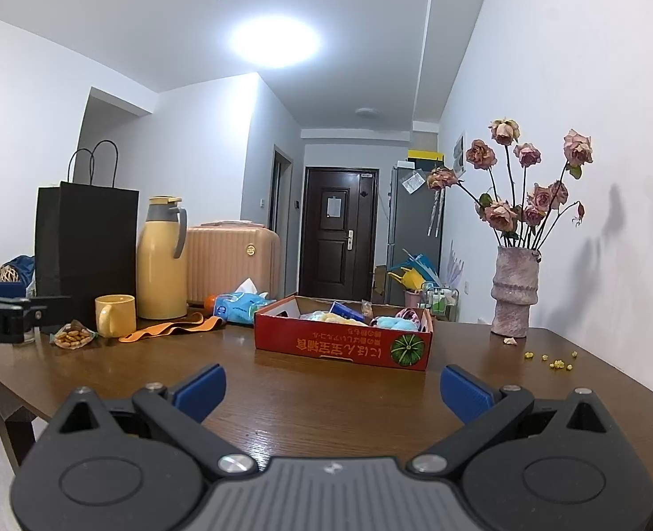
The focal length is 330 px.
Operator: In the actual world, the spot at pixel (571,288) is how far from the spot at pixel (458,292)?
Robot: Approximately 1.52 meters.
Operator: what depth is the spot at pixel (478,282) at
Robot: 1.81 meters.
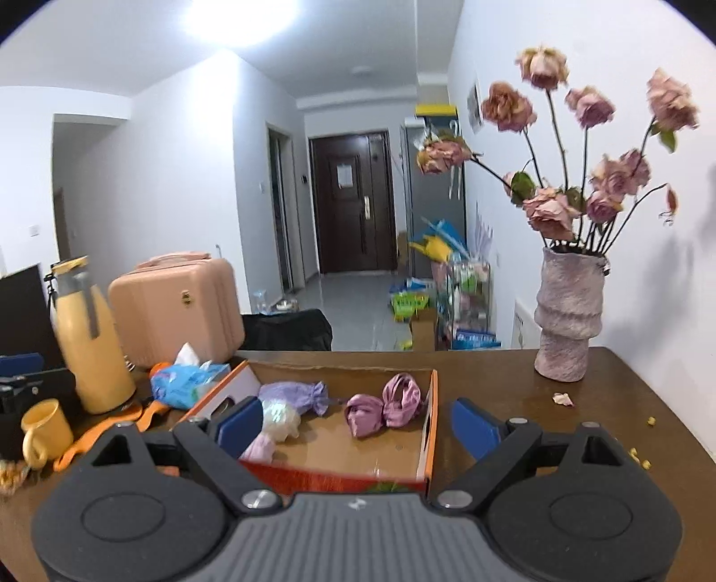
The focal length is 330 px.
Operator: In the actual world, the spot at pixel (400,175) is how far from the spot at pixel (200,174)?
Robot: Approximately 2.77 meters.
Operator: what depth is the spot at pixel (369,120) at
Robot: 4.07 meters.
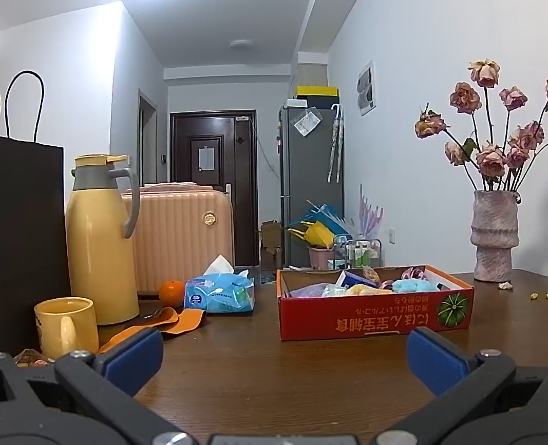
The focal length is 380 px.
Operator: In the actual world, the spot at pixel (44,66) is how far from the spot at pixel (183,70)?
Robot: Approximately 2.21 meters.
Operator: what depth is the spot at pixel (183,70) at
Robot: 4.67 meters.
